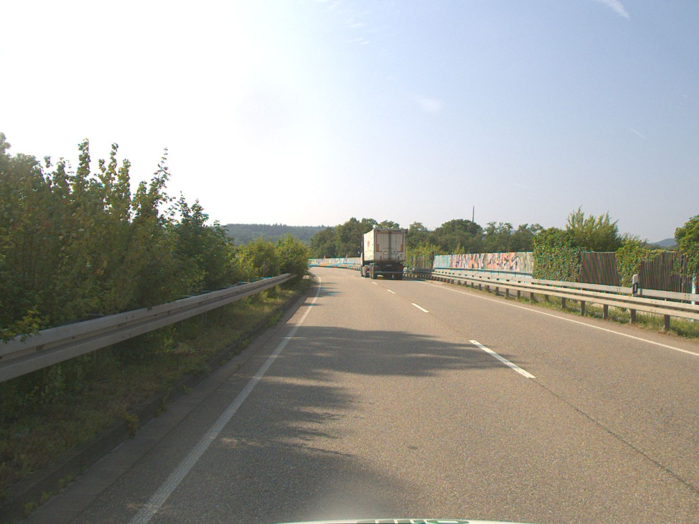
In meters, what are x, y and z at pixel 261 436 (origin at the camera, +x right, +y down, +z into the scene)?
(-0.78, 1.47, 6.27)

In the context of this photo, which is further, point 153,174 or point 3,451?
point 153,174

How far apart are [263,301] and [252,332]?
7899 millimetres

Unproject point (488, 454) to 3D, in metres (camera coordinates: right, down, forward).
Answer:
(1.12, 1.49, 5.68)

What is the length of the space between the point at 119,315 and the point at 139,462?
2578mm

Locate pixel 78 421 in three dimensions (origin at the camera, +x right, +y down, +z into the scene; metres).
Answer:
(-2.25, 1.26, 5.95)

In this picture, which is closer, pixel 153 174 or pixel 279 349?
pixel 153 174

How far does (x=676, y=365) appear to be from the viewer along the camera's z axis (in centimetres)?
1084

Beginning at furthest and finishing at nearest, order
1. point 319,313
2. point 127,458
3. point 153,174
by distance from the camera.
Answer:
point 319,313 → point 153,174 → point 127,458

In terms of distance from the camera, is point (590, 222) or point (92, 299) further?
point (590, 222)

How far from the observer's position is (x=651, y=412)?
7279 mm

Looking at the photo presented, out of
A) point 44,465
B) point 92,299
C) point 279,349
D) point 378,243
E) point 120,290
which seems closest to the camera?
point 44,465

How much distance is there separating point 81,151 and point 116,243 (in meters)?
1.22

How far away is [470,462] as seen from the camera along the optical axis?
5.50 meters

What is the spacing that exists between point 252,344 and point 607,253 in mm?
19668

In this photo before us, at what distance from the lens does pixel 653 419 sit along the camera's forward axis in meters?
6.94

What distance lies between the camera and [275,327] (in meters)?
16.4

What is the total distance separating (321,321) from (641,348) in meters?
7.96

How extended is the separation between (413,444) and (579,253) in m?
27.0

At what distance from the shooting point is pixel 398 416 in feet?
23.3

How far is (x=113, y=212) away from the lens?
7.65m

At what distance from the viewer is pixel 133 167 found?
7.63 meters

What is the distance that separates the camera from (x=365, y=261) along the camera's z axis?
216 ft
